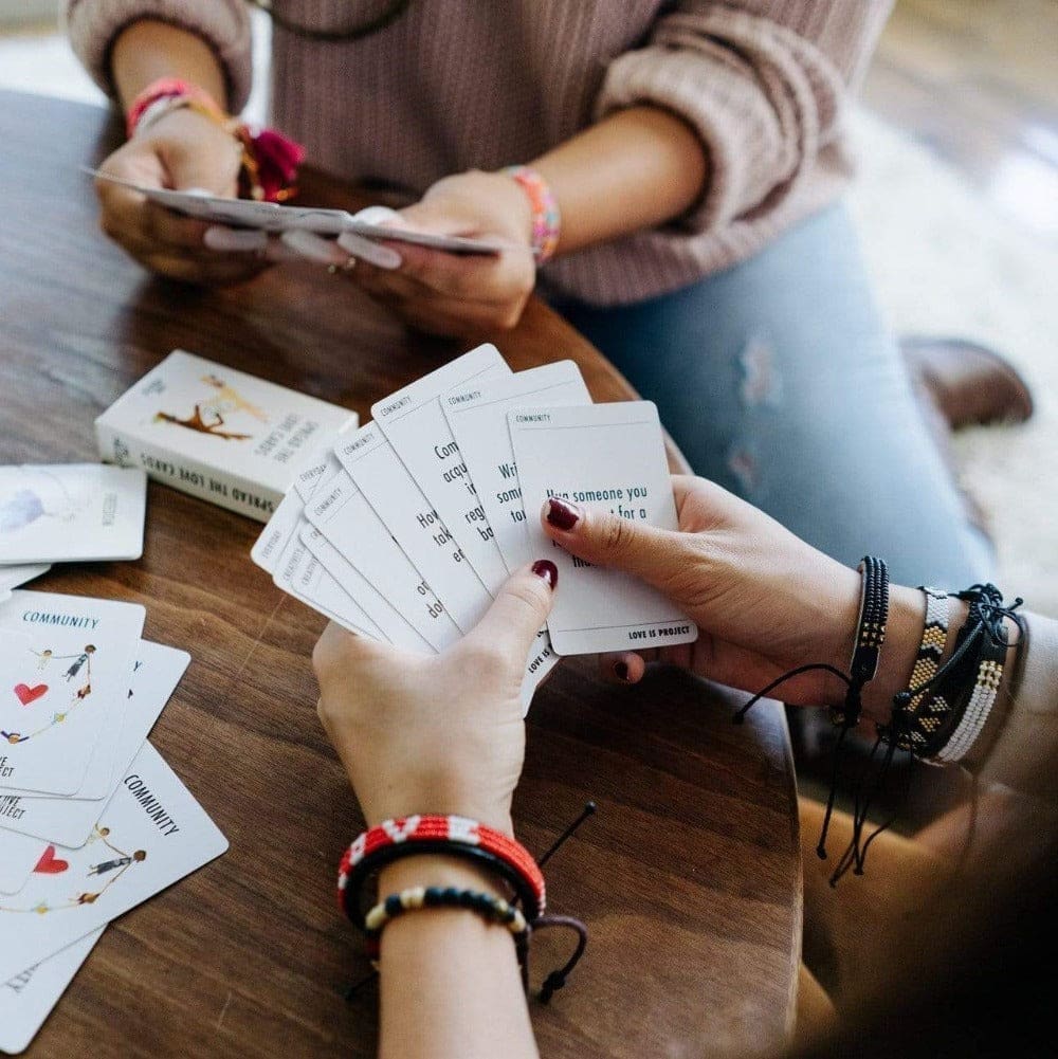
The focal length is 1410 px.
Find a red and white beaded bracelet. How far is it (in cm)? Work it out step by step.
Position in the image: (439, 842)
Edges: (344, 853), (535, 861)
Span in the image = √((535 − 344)² + (861 − 853)²) = 191 px
Physical span ≈ 6.0 cm
Depth = focal length × physical span ÷ span in the image = 1410 × 6.0 ÷ 191 = 44.3 cm
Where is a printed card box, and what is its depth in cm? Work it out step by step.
Position in the image: (218, 432)
Edges: (97, 419), (353, 425)
Span in the image = √((353 − 97)² + (425 − 419)²) = 256 px
Physical span ≈ 10.5 cm
Depth = focal length × physical span ÷ span in the image = 1410 × 10.5 ÷ 256 = 57.8 cm
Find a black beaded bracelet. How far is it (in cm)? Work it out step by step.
Position in the image: (867, 638)
Edges: (847, 727), (881, 560)
Span in the image = √((881 − 847)² + (727 − 560)²) = 170 px
Physical span ≈ 6.5 cm
Depth = focal length × physical span ÷ span in the image = 1410 × 6.5 ÷ 170 = 53.9 cm
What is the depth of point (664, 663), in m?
0.549
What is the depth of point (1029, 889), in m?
0.346
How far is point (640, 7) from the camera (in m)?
0.717
